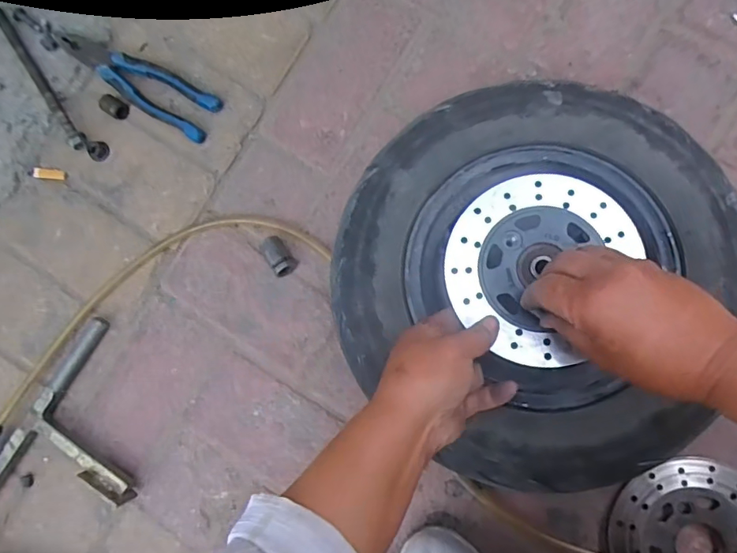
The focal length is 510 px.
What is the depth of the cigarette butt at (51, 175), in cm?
57.8
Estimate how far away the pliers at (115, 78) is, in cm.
55.0
